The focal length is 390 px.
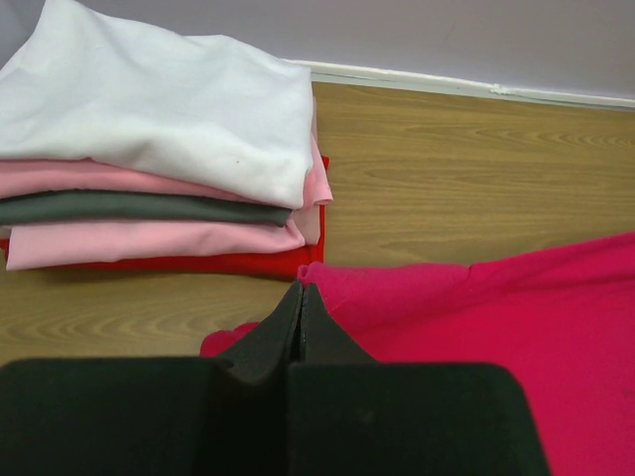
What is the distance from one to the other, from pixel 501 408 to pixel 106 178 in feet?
1.02

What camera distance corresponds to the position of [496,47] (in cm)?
51.0

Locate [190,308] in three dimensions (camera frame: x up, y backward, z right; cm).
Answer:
(-6.0, -35.1, -11.8)

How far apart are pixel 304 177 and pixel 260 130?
0.05 meters

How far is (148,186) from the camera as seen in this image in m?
0.29

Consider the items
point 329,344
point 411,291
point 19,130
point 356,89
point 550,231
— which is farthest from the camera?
point 356,89

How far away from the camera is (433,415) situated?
0.097 ft

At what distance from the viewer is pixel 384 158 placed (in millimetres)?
463

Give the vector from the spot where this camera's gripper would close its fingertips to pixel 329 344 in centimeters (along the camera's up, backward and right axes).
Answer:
(-0.4, 6.3, 0.9)

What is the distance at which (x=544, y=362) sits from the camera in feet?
1.24

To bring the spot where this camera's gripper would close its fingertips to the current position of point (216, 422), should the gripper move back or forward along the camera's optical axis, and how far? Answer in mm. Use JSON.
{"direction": "back", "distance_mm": 110}

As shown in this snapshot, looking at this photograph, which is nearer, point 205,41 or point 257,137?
point 257,137

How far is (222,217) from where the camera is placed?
318mm

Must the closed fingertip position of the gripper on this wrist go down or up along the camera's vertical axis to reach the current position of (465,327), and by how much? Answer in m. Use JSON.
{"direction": "down", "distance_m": 0.064}

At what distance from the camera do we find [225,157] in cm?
27.8

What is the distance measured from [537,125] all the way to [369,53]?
0.25 metres

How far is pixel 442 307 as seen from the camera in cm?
37.8

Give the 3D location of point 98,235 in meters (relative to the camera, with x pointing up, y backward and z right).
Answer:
(0.006, -0.305, -0.175)

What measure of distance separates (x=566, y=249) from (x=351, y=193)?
239 mm

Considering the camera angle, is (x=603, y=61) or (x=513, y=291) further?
(x=603, y=61)

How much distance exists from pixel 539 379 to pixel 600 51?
17.89 inches

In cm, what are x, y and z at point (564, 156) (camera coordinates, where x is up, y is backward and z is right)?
(11.6, -51.6, 32.7)

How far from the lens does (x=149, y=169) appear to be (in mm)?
279

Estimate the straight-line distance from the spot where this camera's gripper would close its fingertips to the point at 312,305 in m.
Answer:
0.03

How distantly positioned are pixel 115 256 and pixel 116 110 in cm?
11.2

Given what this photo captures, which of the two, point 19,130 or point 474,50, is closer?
point 19,130

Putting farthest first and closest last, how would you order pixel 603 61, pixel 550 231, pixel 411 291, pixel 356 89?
pixel 603 61
pixel 356 89
pixel 550 231
pixel 411 291
